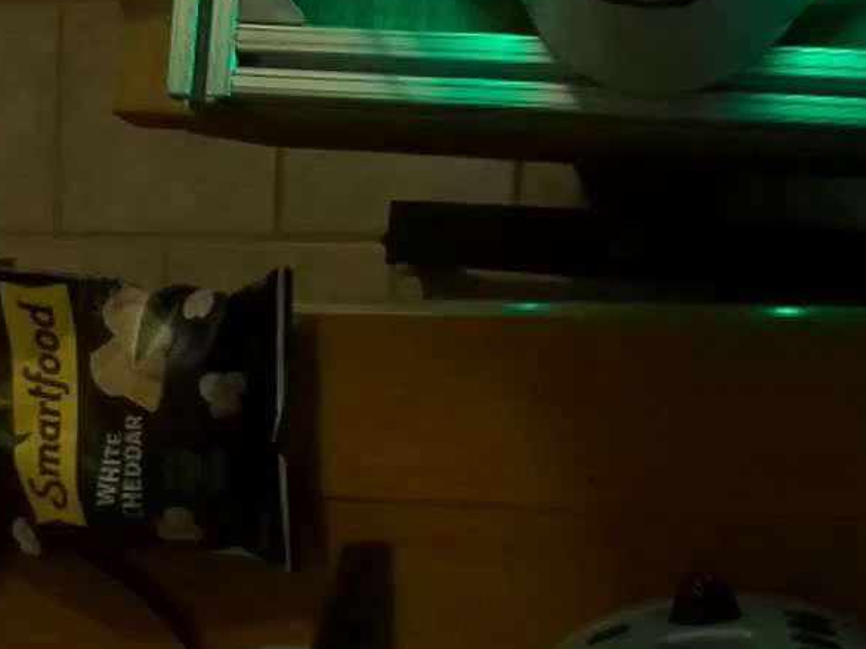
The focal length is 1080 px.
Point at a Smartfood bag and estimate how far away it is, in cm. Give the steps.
Location: (130, 422)
Opposite edges: (125, 540), (132, 284)
Span in the image = √((132 − 125)² + (540 − 284)²) = 256 px
Actual span ≈ 10.6 cm
Distance = focal length × actual span ÷ span in the image = 1080 × 10.6 ÷ 256 = 44.7 cm
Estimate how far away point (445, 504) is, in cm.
46.0
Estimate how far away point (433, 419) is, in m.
0.459
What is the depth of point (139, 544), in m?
0.487
